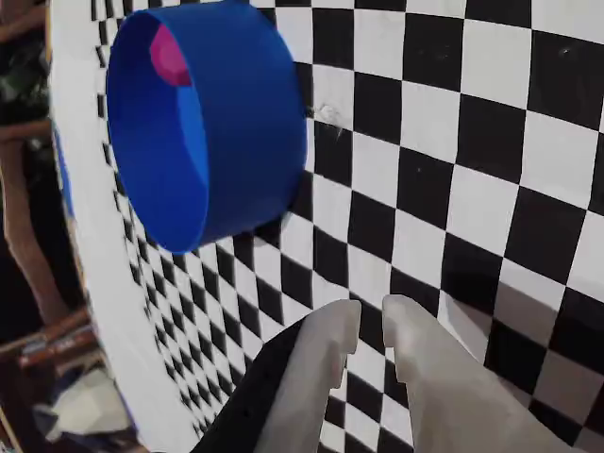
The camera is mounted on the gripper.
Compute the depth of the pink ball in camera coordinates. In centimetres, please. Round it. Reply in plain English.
The camera depth at the pink ball is 18 centimetres.
